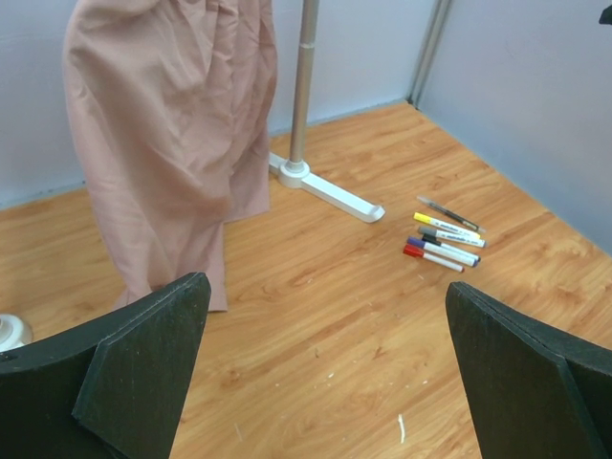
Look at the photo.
Give the depth of pixel [274, 392] relative to the camera. -> Around 510mm.
How far apart, point to point, are pixel [119, 132] and pixel [45, 319]? -> approx 335mm
How far into the scene is pixel [45, 319], counting from the camera? -> Its depth is about 549mm.
Pixel [230, 62] to pixel [244, 161], how far? -> Close to 285mm.
